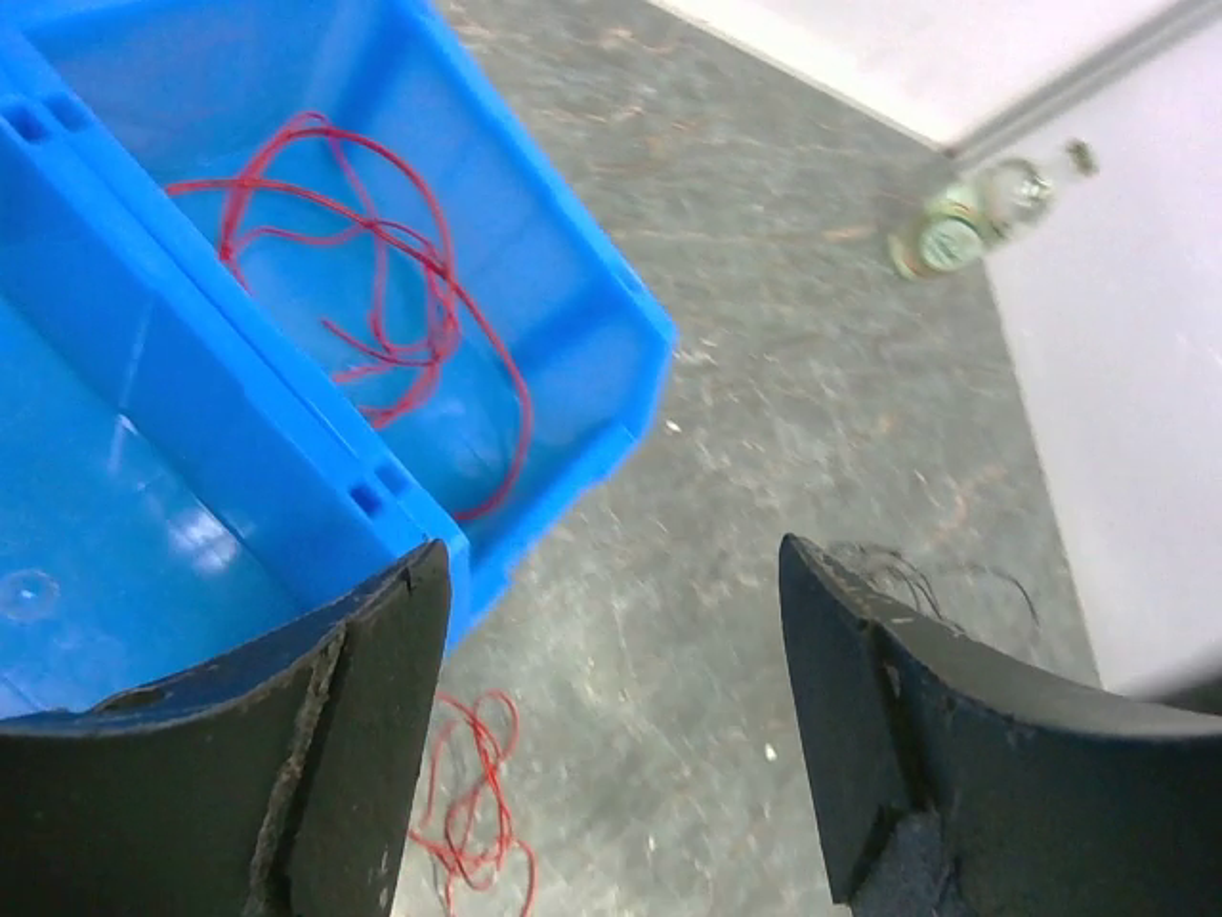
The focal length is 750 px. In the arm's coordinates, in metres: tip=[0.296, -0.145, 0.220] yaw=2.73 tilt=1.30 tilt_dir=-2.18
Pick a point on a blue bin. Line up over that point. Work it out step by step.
Blue bin: at (188, 81)
Where the gripper would land: (327, 660)
Error right in the image ≈ -0.095 m
Error up in the image ≈ 0.194 m
Image right, in the arm's axes = (cos(yaw), sin(yaw)) = (cos(2.73), sin(2.73)) = (-0.916, 0.400)
Image up, in the arm's axes = (-sin(yaw), cos(yaw)) = (-0.400, -0.916)
Move = error right × image right + error up × image up = -0.095 × (-0.916, 0.400) + 0.194 × (-0.400, -0.916) = (0.009, -0.216) m
Target = tip + move = (0.296, -0.145) + (0.009, -0.216) = (0.305, -0.361) m
Distance to move = √(0.009² + (-0.216)²) = 0.216 m
Already lined up (within 0.02 m)? 0.216 ≥ 0.02, so no
